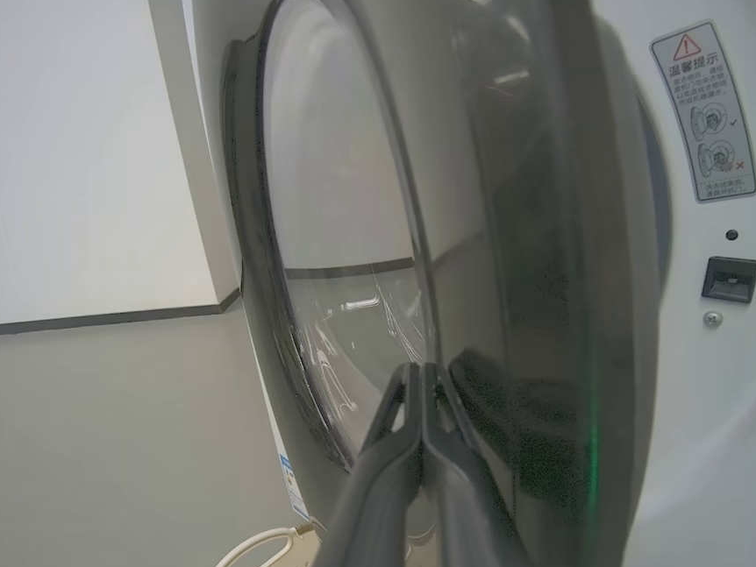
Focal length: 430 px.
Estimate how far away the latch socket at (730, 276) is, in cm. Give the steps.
Actual size: about 1.9 cm
Edge pixels: (727, 301), (734, 258)
Size in pixels = sqrt((734 - 727)^2 + (301 - 258)^2) = 44 px
Distance from the camera = focal length * actual size / size in pixels = 430 * 1.9 / 44 = 18.6 cm
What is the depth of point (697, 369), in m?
0.213
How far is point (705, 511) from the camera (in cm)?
21.7
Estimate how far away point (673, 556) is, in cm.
23.6
